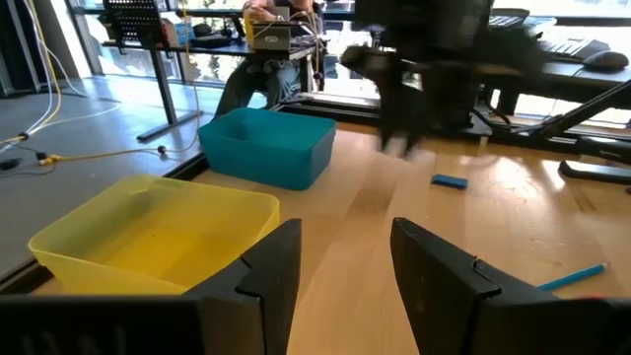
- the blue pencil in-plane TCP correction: Right: 0.28 metres, down: 0.14 metres
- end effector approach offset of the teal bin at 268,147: 0.34 metres
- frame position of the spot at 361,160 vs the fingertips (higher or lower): Higher
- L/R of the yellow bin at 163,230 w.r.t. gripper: Left
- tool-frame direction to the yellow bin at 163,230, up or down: Down
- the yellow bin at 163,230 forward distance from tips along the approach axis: 0.23 metres
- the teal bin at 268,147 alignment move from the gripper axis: Left: 0.08 metres, down: 0.05 metres
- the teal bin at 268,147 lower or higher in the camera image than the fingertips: Higher
